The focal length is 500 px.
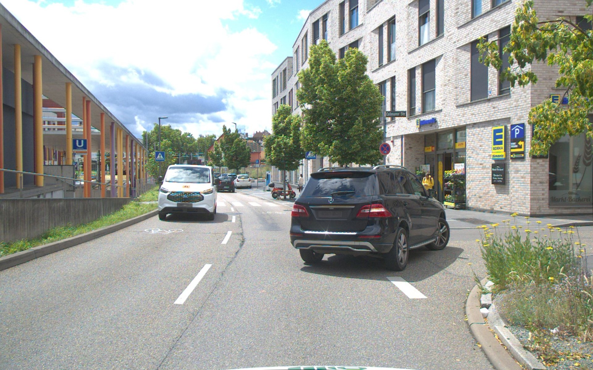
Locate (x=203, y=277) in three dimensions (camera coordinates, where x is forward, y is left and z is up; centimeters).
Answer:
(797, 155, -146)

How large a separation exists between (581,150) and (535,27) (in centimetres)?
1681

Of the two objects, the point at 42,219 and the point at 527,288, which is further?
the point at 42,219

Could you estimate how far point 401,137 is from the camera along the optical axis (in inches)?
1126

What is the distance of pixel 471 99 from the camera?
21.9 m

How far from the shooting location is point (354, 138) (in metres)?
17.8

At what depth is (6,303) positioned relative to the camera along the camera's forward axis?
5.85 m

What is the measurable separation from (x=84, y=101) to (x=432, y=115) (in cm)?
2106

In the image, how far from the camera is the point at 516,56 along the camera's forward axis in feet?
13.3

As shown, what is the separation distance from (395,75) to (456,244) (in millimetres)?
18973

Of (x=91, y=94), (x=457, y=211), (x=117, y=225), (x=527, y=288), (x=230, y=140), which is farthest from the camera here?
(x=230, y=140)

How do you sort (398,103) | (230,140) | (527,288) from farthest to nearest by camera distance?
(230,140)
(398,103)
(527,288)

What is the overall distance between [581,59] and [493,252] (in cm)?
257

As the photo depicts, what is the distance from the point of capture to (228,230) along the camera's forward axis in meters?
14.9

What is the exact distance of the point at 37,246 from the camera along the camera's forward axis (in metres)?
9.78

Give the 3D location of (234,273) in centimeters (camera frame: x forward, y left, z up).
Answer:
(835, 112, -147)

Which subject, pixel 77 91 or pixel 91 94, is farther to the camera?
pixel 91 94

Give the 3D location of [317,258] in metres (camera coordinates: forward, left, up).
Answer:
(9.31, -0.29, -1.36)

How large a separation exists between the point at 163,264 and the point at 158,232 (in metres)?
5.25

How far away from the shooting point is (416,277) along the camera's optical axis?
7.91m

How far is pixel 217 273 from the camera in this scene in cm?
824

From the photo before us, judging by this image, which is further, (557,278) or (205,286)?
(205,286)

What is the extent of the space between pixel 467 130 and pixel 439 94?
3155 millimetres
